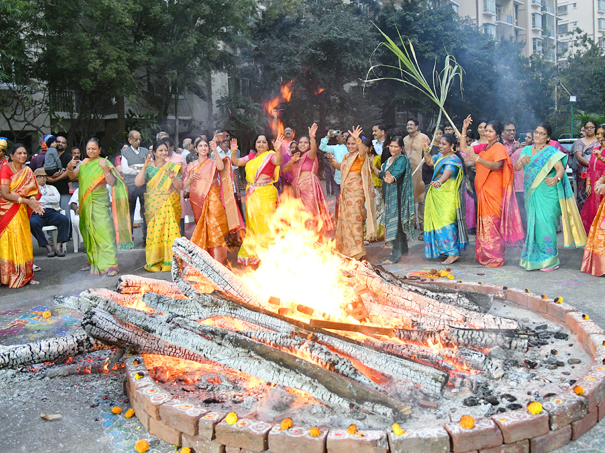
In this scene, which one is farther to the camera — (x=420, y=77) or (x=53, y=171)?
(x=53, y=171)

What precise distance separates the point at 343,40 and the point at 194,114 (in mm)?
6806

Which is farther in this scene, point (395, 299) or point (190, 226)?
point (190, 226)

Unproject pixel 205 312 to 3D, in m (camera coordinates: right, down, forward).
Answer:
(-0.77, 0.68, 4.28)

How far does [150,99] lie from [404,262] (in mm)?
14527

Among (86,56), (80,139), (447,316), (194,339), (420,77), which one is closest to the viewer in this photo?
(194,339)

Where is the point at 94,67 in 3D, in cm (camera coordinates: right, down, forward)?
(-546, -417, 1416)

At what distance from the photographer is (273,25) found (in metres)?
20.7

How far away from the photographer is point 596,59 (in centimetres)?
3663

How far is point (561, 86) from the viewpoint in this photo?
34.8m

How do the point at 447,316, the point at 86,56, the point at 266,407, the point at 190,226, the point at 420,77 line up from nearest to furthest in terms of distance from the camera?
the point at 266,407 < the point at 447,316 < the point at 420,77 < the point at 190,226 < the point at 86,56

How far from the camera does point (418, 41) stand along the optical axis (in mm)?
24450

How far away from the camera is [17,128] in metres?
18.0

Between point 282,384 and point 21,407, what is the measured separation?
5.70ft

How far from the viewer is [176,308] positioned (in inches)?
173

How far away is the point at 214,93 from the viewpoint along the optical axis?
73.0 ft

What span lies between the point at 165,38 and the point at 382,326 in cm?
1547

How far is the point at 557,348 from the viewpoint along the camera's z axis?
4007 mm

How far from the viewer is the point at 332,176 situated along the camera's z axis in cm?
1533

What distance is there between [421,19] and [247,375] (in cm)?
2439

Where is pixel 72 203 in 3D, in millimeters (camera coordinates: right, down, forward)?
(-4151, -422, 9768)

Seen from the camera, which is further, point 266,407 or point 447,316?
point 447,316

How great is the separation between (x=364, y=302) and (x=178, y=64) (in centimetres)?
1472
